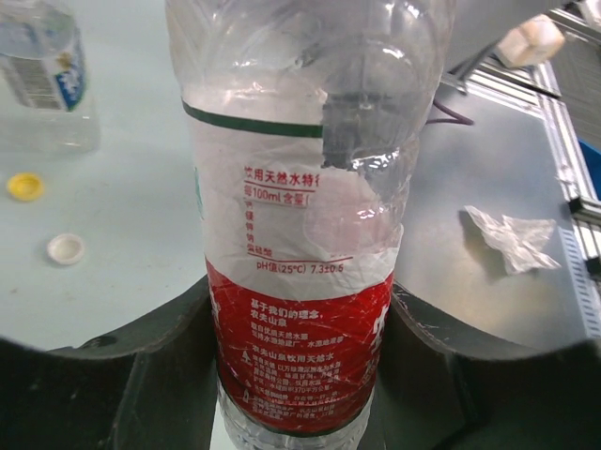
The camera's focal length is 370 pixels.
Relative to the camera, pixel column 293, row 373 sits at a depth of 91 mm.
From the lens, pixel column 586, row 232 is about 670 mm away.
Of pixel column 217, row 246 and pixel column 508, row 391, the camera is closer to pixel column 508, row 391.
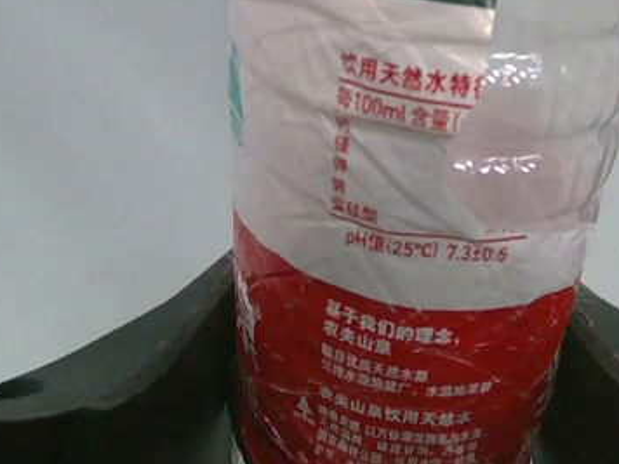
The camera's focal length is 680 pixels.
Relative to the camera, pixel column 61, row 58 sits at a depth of 379 mm.
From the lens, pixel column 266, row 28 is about 76 mm away.
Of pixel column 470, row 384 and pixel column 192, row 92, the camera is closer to pixel column 470, row 384.
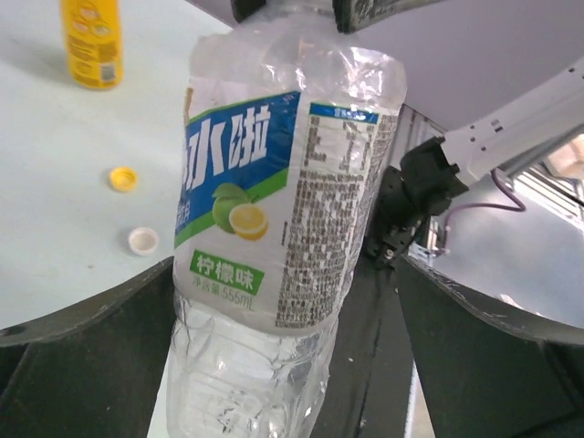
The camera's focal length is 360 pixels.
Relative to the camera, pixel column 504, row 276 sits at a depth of 618 mm.
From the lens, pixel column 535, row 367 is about 68 mm away.
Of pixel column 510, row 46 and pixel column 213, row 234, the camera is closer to pixel column 213, row 234.
